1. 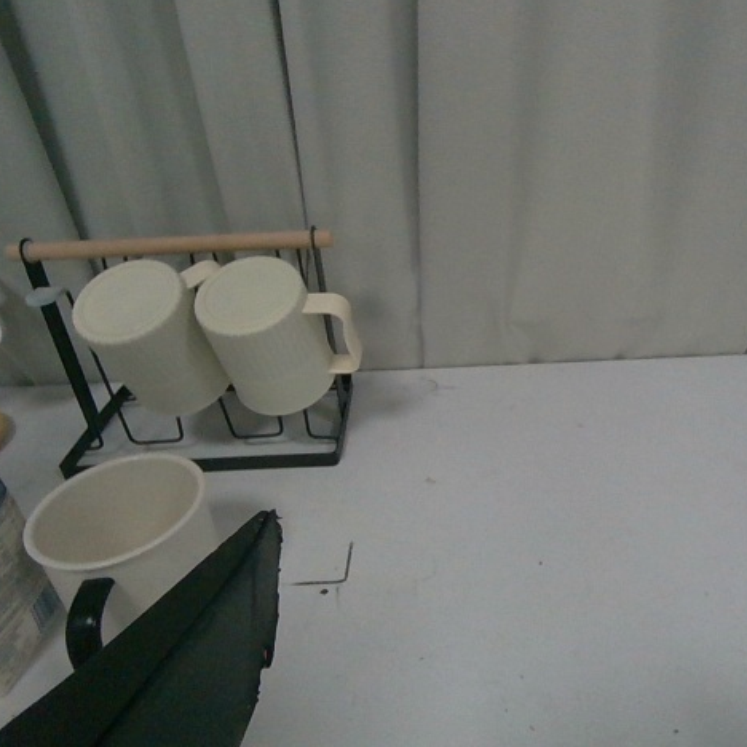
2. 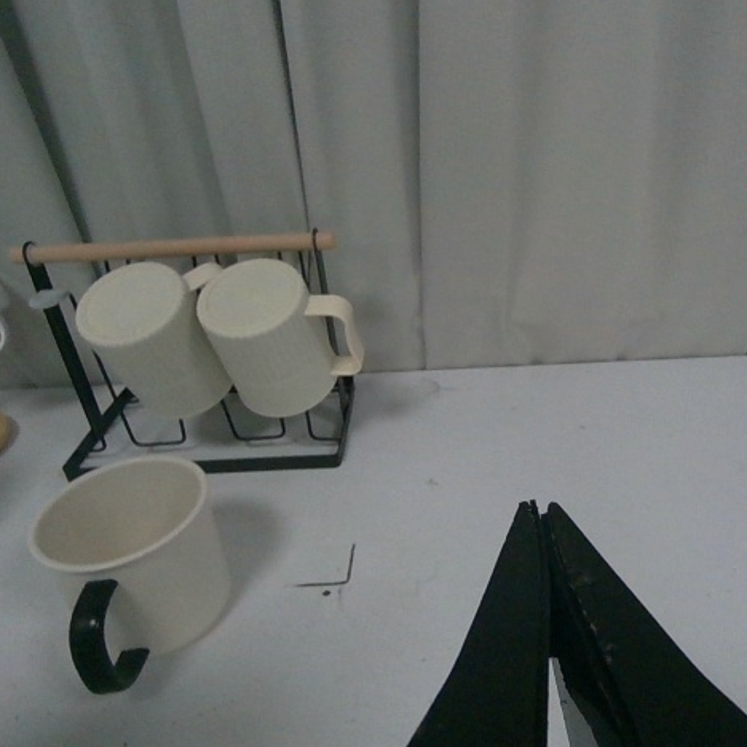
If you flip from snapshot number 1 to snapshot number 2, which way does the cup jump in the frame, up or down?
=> down
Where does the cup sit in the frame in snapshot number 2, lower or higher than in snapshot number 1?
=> lower
